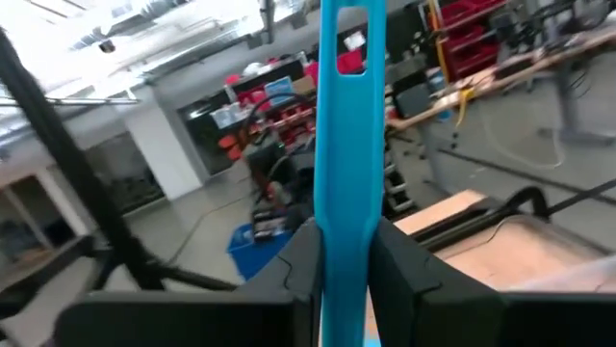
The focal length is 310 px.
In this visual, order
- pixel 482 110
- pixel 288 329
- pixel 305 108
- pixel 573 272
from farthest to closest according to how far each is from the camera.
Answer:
pixel 482 110 → pixel 305 108 → pixel 573 272 → pixel 288 329

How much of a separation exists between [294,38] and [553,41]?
350.9 centimetres

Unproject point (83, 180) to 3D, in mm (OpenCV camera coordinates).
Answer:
(-403, 10, 546)

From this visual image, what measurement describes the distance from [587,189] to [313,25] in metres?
4.160

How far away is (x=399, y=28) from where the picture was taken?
4345mm

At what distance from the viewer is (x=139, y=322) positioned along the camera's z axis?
36 millimetres

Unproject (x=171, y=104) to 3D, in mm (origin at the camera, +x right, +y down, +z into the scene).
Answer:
(-2220, -1139, 4980)

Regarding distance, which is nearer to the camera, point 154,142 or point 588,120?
point 588,120

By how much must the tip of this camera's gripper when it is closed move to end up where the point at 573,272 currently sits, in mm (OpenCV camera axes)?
(394, 130, 361)

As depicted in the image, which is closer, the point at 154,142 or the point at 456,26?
the point at 456,26

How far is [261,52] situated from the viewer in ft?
16.112

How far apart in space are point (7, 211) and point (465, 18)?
6903 mm

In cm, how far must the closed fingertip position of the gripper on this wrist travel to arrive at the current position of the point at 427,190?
279.3

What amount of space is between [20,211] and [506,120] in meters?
6.508

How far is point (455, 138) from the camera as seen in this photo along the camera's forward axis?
3.600 meters

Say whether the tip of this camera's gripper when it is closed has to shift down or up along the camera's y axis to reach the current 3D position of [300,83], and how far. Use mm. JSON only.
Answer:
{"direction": "up", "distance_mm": 648}

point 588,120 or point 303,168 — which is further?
point 588,120

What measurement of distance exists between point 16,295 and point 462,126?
4199 millimetres

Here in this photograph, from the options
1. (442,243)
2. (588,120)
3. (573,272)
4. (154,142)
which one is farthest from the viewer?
(154,142)

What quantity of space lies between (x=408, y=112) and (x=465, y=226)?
1.667 metres

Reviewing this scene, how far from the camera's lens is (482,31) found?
4257 millimetres

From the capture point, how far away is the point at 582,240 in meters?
0.507

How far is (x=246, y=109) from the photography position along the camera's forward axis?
8.625 ft

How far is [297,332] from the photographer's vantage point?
42 millimetres

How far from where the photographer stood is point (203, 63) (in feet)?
16.059

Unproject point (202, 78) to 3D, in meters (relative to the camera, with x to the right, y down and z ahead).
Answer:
(-1.707, -1.543, 4.936)

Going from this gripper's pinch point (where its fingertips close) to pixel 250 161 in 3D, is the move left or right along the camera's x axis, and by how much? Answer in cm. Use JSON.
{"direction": "left", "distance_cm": 10.2}
